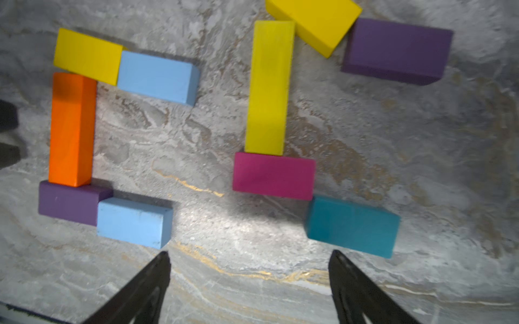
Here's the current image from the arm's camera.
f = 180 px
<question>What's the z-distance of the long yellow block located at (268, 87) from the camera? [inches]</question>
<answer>5 inches</answer>
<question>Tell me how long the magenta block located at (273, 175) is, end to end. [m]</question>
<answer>0.06 meters</answer>
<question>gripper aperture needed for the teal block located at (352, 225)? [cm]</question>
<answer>3 centimeters</answer>
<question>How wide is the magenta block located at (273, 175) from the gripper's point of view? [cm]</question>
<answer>3 centimeters</answer>
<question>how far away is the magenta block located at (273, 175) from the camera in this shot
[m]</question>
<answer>0.14 meters</answer>
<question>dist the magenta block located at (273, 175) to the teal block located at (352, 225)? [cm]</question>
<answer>7 centimeters</answer>
